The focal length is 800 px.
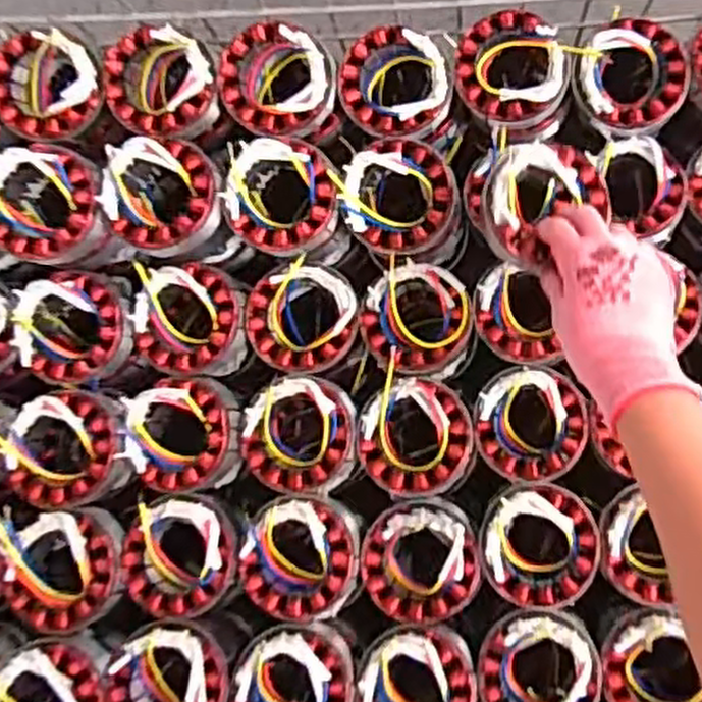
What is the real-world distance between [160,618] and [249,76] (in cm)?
41.1

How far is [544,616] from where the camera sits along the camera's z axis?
0.593 metres

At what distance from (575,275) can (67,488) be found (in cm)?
41.7

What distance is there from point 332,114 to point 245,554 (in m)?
0.342

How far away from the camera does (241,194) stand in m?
0.609

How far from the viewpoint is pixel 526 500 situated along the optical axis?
1.939 ft

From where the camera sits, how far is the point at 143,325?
657mm

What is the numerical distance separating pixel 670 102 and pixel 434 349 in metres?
0.262

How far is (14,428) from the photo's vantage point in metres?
0.657

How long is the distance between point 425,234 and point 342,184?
0.072 m

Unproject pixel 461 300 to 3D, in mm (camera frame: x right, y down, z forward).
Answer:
(86, -40, 616)

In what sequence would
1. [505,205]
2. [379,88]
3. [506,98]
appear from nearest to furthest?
[505,205] < [506,98] < [379,88]

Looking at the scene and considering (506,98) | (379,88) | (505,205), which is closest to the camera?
(505,205)

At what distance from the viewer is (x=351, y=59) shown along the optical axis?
1.973 ft

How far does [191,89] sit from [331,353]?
0.228 metres

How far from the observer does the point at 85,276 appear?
66.0cm

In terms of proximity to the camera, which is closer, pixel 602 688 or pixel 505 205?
pixel 505 205

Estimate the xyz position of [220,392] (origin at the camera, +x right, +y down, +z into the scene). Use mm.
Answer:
(-101, 30, 666)

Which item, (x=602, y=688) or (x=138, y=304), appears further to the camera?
(x=138, y=304)

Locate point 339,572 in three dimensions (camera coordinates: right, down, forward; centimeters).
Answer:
(-0.5, 16.0, 61.9)

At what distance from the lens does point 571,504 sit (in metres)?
0.603

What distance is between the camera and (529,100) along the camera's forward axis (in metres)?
0.571

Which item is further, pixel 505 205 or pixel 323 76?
pixel 323 76
